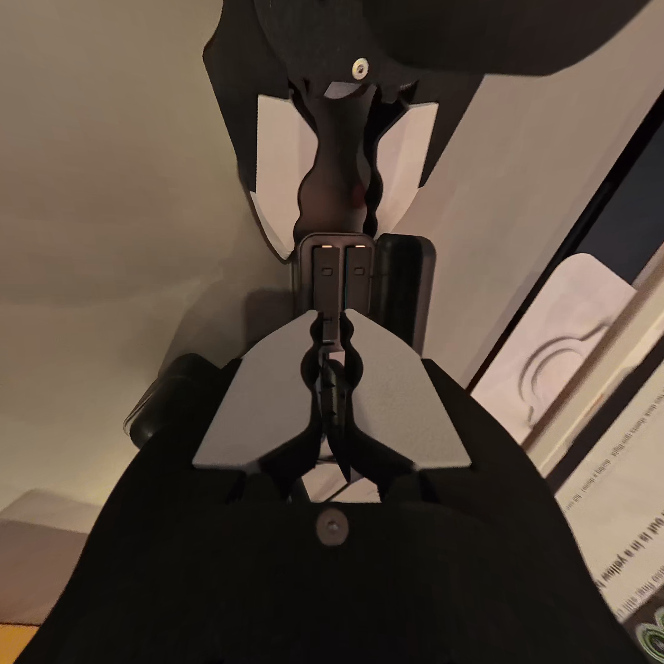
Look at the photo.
the spot at pixel (215, 80) to the battery at (325, 284) straight line - 9.7 centimetres.
closer to viewer the spot at pixel (215, 80) vs the battery at (325, 284) - The spot at pixel (215, 80).
the spot at pixel (558, 95) distance to camera - 20.7 centimetres.
lens-to-spot at pixel (573, 351) distance - 29.4 centimetres.
closest between the spot at pixel (491, 158) and the spot at pixel (646, 177) - The spot at pixel (491, 158).
depth of the spot at pixel (554, 278) - 26.3 centimetres.
